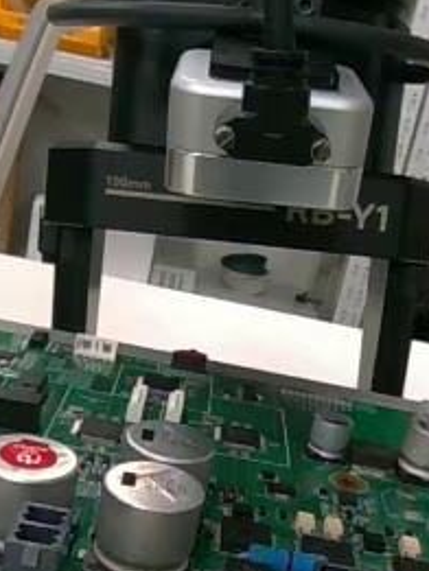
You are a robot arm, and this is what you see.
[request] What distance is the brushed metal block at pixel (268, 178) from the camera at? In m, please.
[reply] roughly 0.189 m
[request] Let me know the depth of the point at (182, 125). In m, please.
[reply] roughly 0.190 m
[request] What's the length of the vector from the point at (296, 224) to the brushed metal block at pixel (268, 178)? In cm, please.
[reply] roughly 6.7 cm
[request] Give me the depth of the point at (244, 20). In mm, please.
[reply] roughly 224 mm
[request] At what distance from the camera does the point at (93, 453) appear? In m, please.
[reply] roughly 0.196 m
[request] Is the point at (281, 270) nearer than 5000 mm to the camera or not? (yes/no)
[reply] yes
